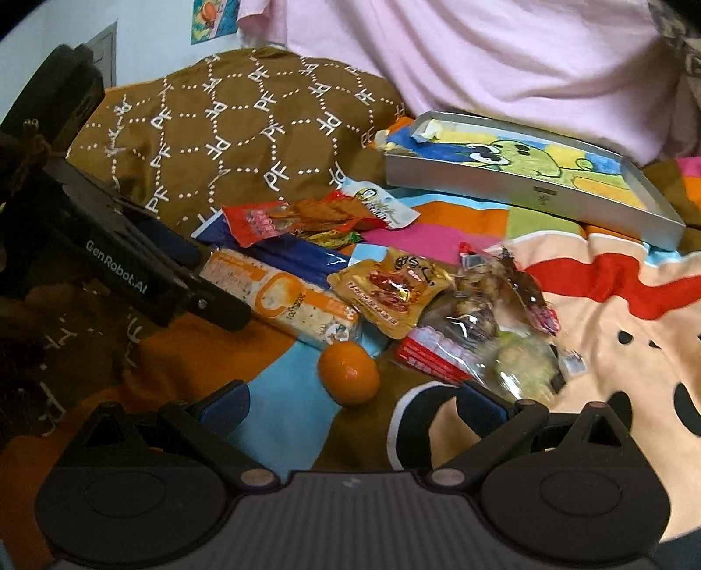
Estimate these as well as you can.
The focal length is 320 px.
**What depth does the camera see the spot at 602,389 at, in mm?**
Approx. 173 mm

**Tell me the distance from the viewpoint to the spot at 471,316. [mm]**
Approx. 207 mm

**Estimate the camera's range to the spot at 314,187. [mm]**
Approx. 339 mm

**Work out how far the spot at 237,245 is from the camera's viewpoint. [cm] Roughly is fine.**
Approx. 24 cm

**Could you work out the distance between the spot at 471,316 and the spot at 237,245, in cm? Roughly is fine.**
Approx. 18 cm

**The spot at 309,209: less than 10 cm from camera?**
No

